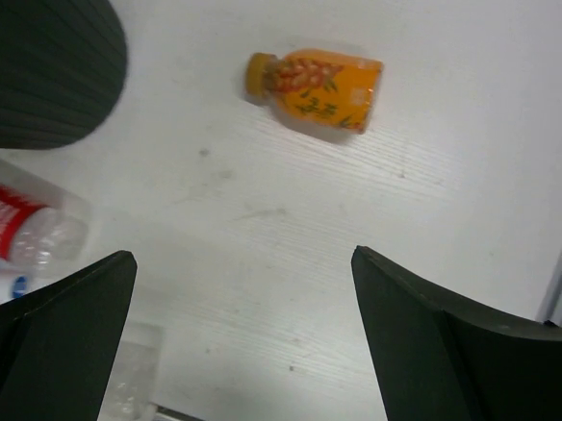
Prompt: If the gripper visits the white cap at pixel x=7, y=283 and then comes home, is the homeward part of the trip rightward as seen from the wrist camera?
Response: yes

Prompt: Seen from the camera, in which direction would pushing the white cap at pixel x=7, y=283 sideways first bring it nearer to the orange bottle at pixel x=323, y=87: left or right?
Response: right

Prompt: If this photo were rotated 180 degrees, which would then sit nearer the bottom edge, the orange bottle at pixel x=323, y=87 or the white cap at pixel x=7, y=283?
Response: the orange bottle

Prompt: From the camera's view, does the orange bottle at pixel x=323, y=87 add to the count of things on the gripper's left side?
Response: no

